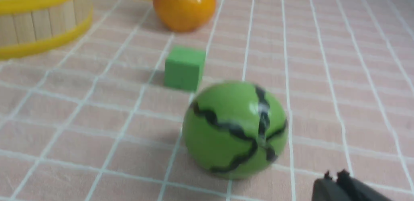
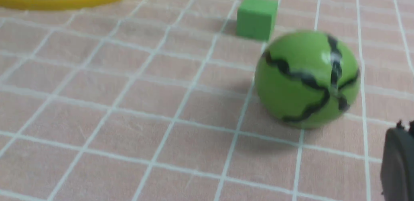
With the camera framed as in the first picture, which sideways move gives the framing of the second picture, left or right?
Left
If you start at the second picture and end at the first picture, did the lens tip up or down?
Up
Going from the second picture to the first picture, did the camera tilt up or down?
Up
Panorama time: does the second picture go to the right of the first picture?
No
